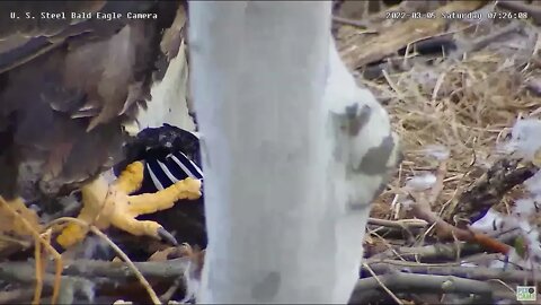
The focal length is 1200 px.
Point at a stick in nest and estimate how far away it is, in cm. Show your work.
Position in the image: (443, 225)
Endpoints: (411, 191), (506, 253)
Size in the image = √((506 - 411)² + (253 - 191)²) = 113 px
Real size ≈ 12.3 cm
Depth = focal length × real size / size in the image = 1200 × 12.3 / 113 = 130.6 cm
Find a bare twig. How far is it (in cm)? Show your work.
Position in the image: (428, 252)
Endpoints: (369, 259), (481, 249)
Size in the image = √((481 - 369)² + (259 - 249)²) = 112 px
Real size ≈ 12.1 cm
Depth = focal length × real size / size in the image = 1200 × 12.1 / 112 = 129.6 cm
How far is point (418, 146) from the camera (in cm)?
139.3
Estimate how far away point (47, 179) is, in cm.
144.7
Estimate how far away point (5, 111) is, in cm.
139.0
